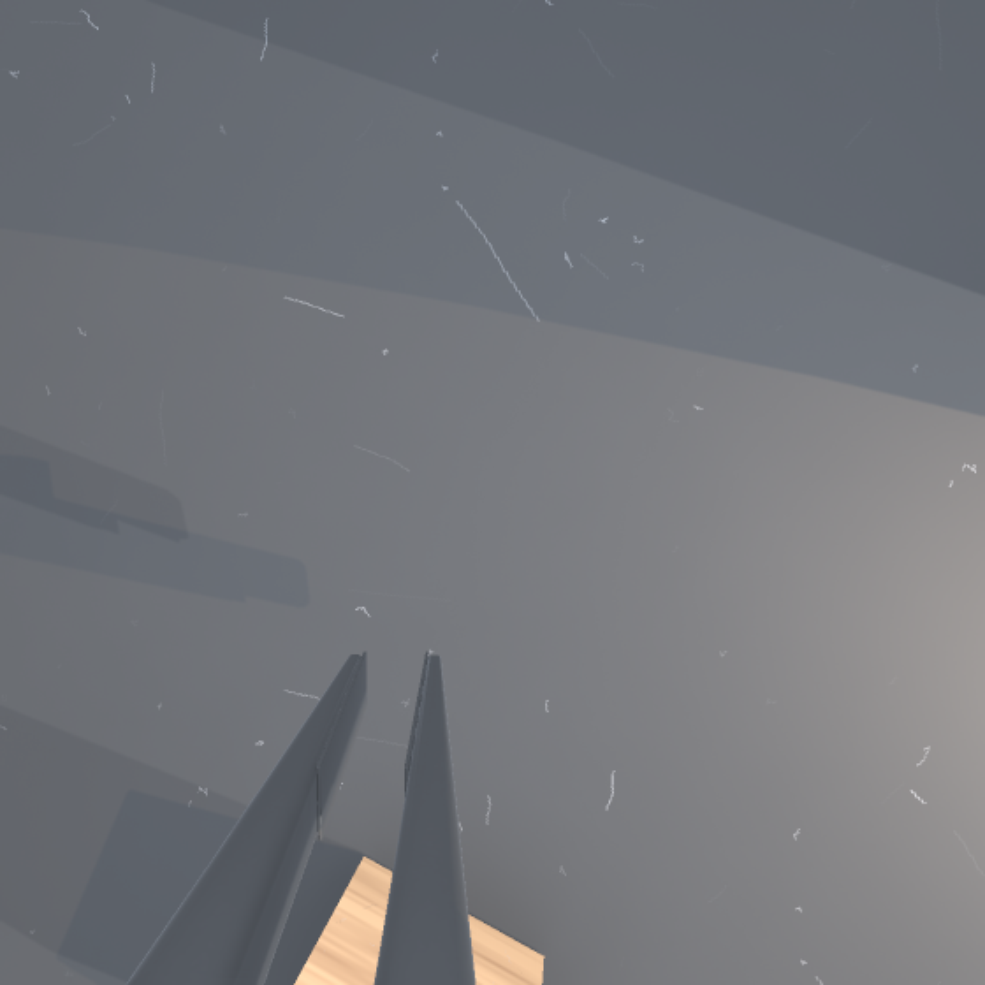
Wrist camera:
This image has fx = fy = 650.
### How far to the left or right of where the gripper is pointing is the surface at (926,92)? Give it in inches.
5 inches right

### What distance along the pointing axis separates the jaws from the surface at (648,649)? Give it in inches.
1 inch

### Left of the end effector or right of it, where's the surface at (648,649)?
Right

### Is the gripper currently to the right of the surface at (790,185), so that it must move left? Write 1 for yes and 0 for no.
0

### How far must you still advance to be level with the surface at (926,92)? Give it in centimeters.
4 centimeters

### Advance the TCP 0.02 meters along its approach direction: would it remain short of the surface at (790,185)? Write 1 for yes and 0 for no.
1

